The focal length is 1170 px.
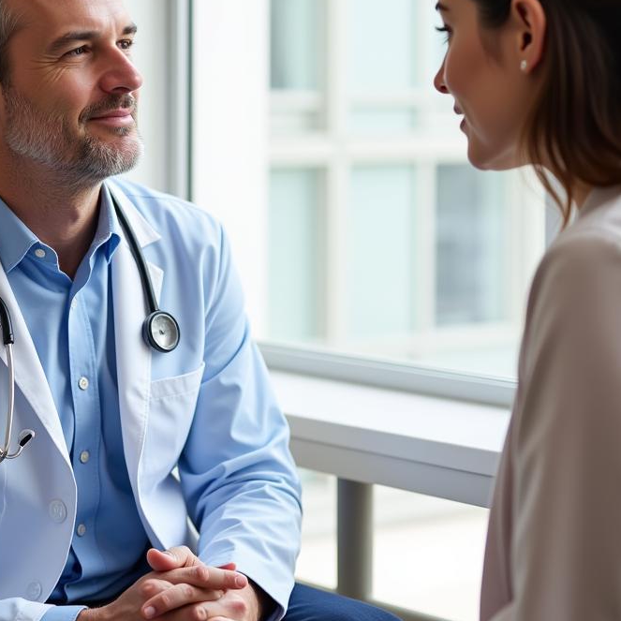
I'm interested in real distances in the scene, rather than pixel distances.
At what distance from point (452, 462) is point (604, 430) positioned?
0.94m

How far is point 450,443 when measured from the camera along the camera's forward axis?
1.74 metres

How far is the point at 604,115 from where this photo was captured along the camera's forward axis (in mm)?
931

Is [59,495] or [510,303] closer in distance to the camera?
[59,495]

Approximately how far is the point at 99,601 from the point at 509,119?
867 millimetres

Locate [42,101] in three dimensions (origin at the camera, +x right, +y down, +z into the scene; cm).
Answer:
(-36, -28, 155)

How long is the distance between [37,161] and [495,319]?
773cm

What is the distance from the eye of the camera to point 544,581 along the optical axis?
84 cm

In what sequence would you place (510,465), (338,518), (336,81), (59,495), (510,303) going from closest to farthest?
(510,465), (59,495), (338,518), (336,81), (510,303)

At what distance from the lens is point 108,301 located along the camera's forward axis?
1.58 metres

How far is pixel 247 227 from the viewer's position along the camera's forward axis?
2.62m

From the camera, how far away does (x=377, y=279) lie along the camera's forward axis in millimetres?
7607

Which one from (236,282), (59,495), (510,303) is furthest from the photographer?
(510,303)

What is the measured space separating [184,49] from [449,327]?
21.1ft

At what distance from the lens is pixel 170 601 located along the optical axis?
1335 mm

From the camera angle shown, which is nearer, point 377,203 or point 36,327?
point 36,327

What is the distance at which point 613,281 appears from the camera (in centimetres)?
83

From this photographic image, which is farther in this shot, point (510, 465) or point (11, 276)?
point (11, 276)

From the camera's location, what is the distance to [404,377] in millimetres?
2153

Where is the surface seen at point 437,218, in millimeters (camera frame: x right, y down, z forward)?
(896, -648, 8254)

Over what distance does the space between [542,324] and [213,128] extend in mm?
1756

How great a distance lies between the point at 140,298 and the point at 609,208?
2.74 feet

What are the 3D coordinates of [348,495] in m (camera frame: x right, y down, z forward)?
(0.06, 0.32, 2.02)
